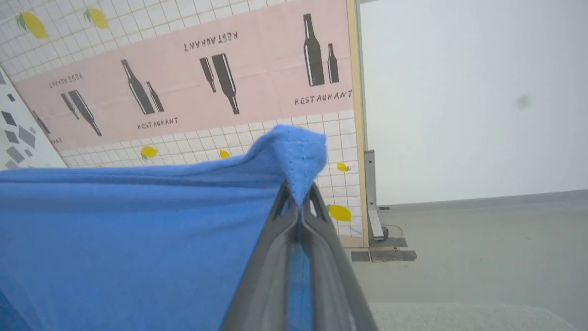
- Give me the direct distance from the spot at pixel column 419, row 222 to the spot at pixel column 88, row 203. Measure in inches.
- 46.0 in
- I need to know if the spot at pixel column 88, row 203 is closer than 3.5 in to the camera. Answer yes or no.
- no
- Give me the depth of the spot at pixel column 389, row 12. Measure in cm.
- 73.4 cm
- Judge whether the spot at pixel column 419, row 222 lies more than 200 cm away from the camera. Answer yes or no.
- no
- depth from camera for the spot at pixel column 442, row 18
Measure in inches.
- 28.4 in
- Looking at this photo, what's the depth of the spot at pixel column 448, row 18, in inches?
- 28.3 in
